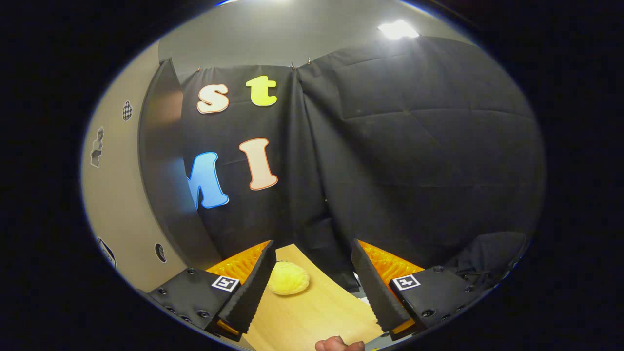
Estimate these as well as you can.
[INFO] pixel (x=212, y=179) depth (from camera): 63.8 cm
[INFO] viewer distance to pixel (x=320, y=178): 86.4 cm
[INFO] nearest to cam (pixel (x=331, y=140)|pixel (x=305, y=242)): pixel (x=331, y=140)
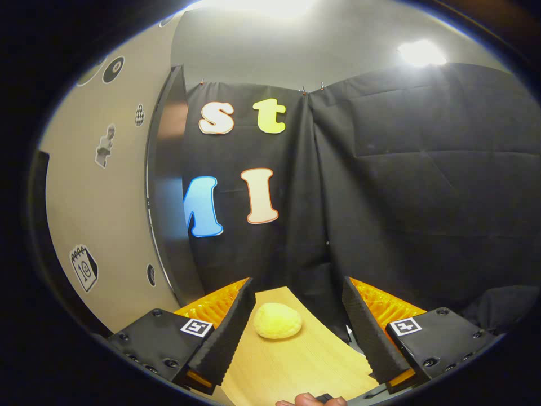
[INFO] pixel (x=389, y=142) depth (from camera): 61.5 cm
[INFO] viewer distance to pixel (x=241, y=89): 88.7 cm
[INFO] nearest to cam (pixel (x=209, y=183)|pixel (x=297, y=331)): pixel (x=297, y=331)
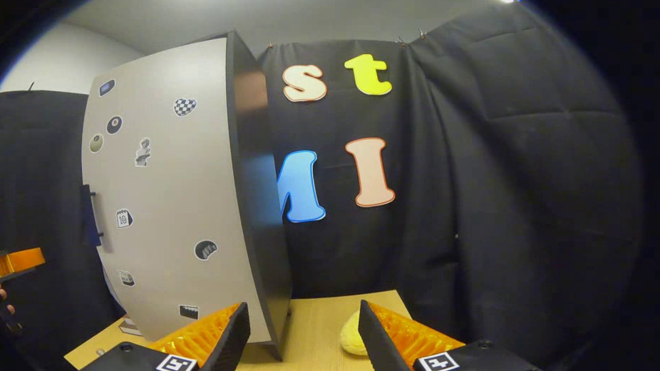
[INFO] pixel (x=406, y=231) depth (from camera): 89.7 cm
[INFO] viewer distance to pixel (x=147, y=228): 34.1 cm
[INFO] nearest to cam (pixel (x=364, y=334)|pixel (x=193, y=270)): pixel (x=364, y=334)
